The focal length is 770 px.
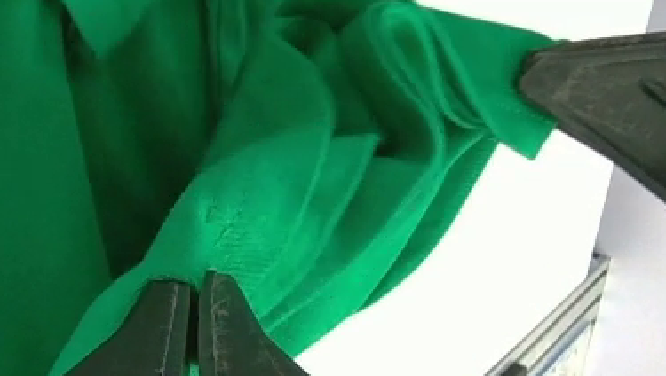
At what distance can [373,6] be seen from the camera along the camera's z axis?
20.9cm

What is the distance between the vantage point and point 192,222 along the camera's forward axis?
15.3 cm

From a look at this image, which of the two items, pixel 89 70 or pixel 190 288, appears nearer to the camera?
pixel 190 288

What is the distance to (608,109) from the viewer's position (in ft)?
0.826

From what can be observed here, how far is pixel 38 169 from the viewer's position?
0.662 ft

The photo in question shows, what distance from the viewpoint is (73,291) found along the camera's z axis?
0.214m

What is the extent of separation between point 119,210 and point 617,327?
2.408 feet

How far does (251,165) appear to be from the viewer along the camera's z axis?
0.169 metres

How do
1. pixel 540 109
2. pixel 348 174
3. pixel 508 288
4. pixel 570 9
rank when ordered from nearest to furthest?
pixel 348 174
pixel 540 109
pixel 570 9
pixel 508 288

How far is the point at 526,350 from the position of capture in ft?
2.267

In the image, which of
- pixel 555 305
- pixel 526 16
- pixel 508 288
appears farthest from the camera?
pixel 555 305

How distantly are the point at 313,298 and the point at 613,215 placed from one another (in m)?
0.693

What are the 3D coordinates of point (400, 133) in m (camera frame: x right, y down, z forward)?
(0.017, -0.015, 0.215)

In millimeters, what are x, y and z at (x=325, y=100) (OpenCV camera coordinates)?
(-3, -22, 196)

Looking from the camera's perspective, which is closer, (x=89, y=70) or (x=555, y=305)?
(x=89, y=70)

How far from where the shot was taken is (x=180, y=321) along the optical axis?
0.359 ft

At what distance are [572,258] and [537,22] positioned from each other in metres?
0.294

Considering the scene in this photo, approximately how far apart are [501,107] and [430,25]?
0.146 ft

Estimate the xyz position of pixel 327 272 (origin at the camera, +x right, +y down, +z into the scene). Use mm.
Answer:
(-2, 20, 188)

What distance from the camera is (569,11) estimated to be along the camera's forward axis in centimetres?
53.1

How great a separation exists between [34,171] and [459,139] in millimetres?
123

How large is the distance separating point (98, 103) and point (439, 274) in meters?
0.311

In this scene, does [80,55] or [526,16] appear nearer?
[80,55]
